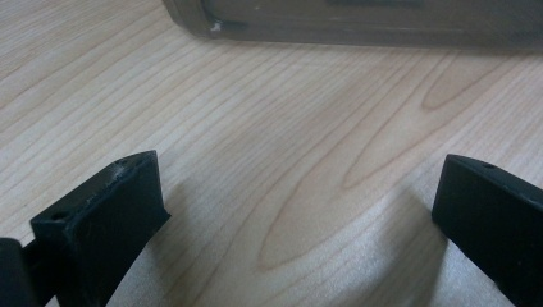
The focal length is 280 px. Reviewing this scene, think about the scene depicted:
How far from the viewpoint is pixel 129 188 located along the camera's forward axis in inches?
2.75

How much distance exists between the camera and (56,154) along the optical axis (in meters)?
0.106

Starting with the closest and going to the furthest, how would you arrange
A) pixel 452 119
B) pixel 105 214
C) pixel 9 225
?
pixel 105 214
pixel 9 225
pixel 452 119

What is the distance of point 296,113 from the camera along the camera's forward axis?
115 mm

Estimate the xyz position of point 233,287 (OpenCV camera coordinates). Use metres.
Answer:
(-0.012, 0.042, 0.088)

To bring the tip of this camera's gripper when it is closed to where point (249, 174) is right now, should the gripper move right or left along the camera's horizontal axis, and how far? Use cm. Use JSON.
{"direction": "left", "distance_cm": 1.8}

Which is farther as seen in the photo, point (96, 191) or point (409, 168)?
point (409, 168)

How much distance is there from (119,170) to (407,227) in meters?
0.092

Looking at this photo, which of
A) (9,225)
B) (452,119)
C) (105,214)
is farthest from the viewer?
(452,119)

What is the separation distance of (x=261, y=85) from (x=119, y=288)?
9.1 cm

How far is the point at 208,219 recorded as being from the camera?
9.7cm

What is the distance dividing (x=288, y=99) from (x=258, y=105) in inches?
0.53

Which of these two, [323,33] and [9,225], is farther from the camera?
[323,33]

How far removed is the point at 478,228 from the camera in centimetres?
7.1

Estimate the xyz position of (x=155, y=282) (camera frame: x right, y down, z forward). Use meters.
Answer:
(-0.037, 0.041, 0.088)

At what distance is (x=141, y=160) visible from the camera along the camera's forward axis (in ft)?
0.252

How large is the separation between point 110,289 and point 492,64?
0.169 m

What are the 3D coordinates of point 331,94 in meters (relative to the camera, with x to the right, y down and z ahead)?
(0.025, -0.026, 0.119)

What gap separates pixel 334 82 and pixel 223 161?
60mm

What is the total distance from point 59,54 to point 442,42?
177mm

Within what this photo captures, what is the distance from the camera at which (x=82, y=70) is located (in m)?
0.122

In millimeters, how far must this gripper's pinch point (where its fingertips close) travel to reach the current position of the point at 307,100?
31

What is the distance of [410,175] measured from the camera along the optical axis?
10.4 cm

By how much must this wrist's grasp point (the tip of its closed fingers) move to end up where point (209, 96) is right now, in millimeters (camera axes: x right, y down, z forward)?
(-36, -32, 4)

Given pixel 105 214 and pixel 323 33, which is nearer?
pixel 105 214

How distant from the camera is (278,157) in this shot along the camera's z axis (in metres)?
0.106

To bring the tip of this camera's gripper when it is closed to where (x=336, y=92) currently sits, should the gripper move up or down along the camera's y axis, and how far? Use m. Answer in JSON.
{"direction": "up", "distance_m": 0.034}
